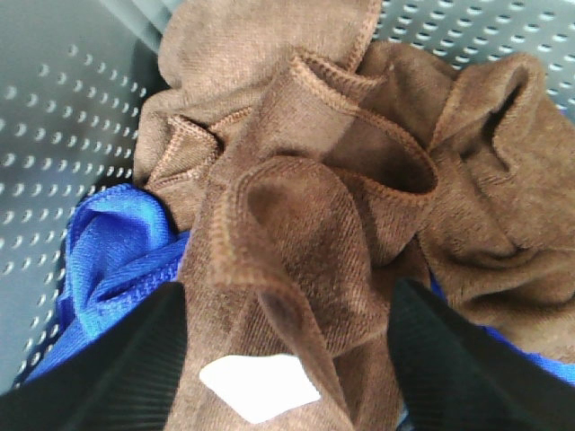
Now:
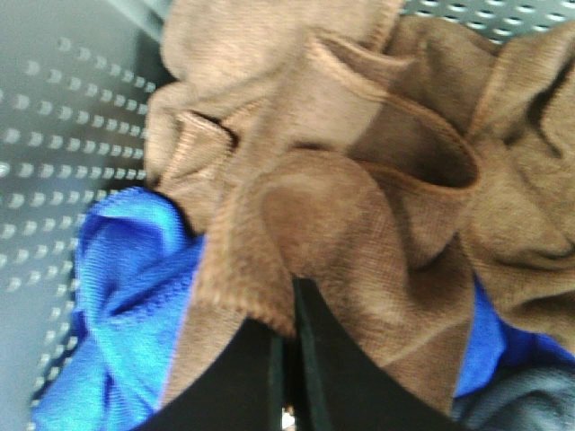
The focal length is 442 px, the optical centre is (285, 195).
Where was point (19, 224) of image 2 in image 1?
[18, 211]
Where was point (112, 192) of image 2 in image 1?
[103, 188]
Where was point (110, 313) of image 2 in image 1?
[97, 299]
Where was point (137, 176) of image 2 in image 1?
[126, 174]
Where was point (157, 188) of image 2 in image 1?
[145, 186]
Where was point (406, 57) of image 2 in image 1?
[377, 77]
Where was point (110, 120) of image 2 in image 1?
[107, 121]
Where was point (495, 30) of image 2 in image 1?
[456, 57]
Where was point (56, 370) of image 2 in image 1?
[38, 356]
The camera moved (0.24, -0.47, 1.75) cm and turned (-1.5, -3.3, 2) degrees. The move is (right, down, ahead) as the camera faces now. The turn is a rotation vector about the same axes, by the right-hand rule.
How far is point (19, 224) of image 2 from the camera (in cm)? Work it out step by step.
In image 1: (18, 211)
Lens distortion: small
Corrected for the turn = (18, 211) rotated by (1.5, 3.3, -2) degrees = (52, 208)
Disparity in x = 52 - 19 = 33 px
Pixels from centre = 52 - 285 = -233 px
Depth = (focal length * move right - pixels from centre * move ahead) / disparity = (442 * 0.24 - (-233) * 1.75) / 33 = (106.08 - (-407.75)) / 33 = 513.83 / 33 = 15.6 cm
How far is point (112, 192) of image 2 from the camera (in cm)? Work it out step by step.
In image 1: (103, 188)
Lens distortion: small
Corrected for the turn = (103, 188) rotated by (1.5, 3.3, -2) degrees = (132, 182)
Disparity in x = 132 - 112 = 20 px
Pixels from centre = 132 - 285 = -153 px
Depth = (focal length * move right - pixels from centre * move ahead) / disparity = (442 * 0.24 - (-153) * 1.75) / 20 = (106.08 - (-267.75)) / 20 = 373.83 / 20 = 18.7 cm
